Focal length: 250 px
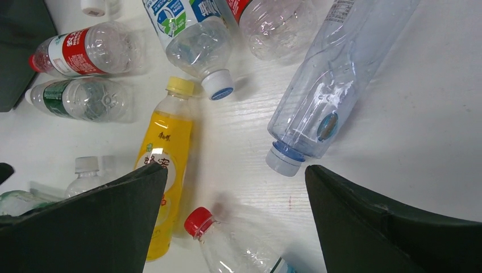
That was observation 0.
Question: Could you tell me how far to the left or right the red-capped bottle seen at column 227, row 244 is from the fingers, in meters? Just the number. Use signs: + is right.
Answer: -0.010

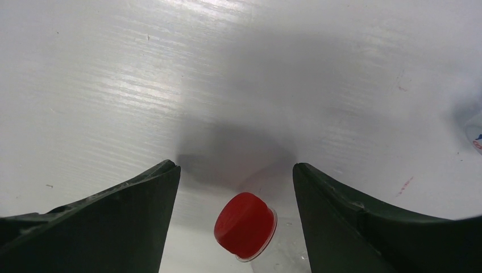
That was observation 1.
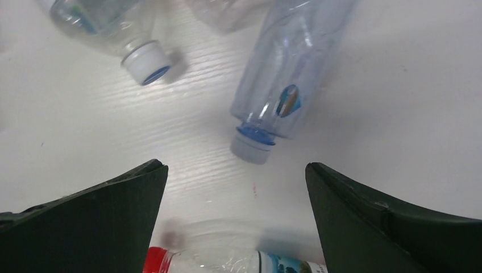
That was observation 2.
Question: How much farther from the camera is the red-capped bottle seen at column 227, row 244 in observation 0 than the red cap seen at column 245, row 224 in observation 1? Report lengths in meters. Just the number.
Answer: 0.126

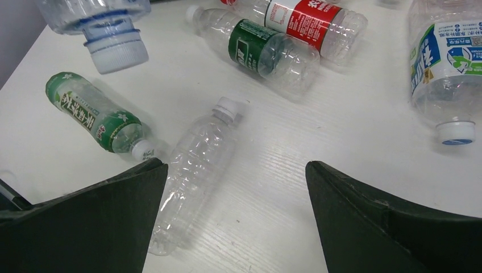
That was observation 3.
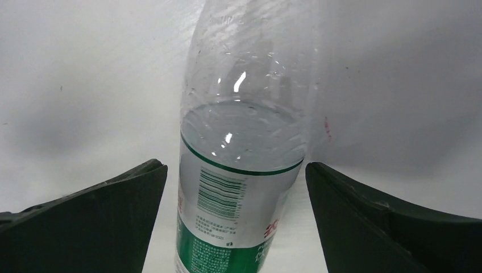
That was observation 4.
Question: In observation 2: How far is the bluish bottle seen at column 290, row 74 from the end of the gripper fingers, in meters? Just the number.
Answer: 0.072

